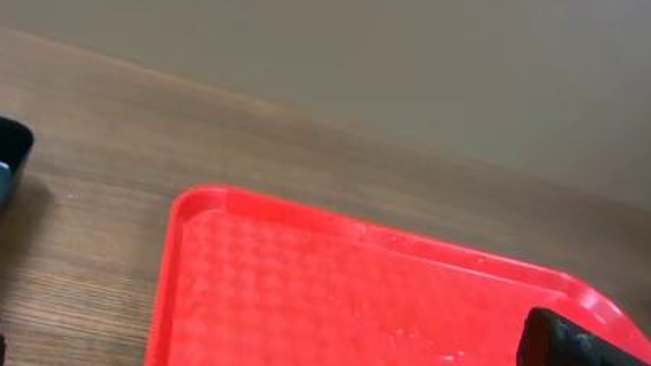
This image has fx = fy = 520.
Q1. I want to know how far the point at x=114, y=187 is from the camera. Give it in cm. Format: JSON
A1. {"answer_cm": 38.0}

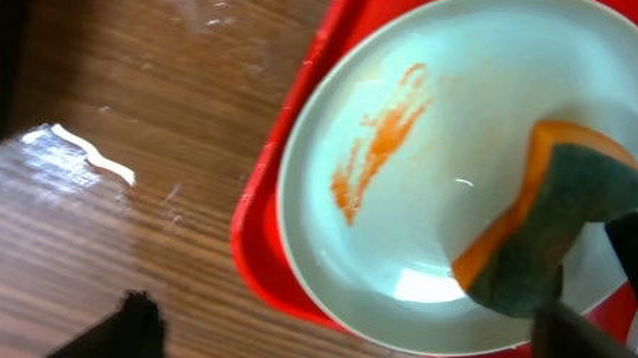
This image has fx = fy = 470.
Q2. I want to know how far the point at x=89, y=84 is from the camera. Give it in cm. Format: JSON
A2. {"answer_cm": 20.2}

